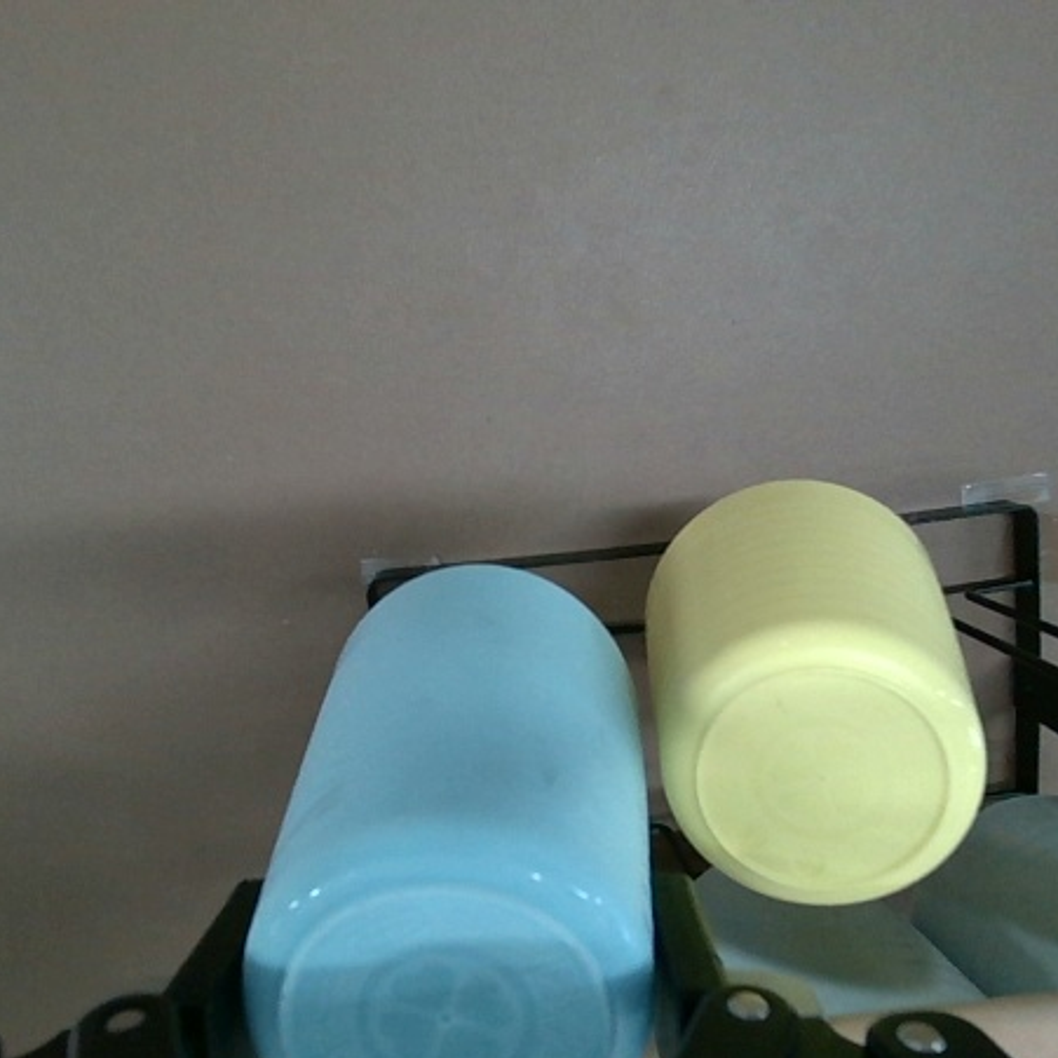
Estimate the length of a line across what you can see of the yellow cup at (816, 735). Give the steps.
Real size ≈ 9.5 cm
Edge pixels: (746, 488), (864, 901)
Apparent size = sqrt((864 - 746)^2 + (901 - 488)^2) = 430 px
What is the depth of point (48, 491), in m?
0.304
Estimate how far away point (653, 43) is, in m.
0.281
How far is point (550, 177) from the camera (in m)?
0.288
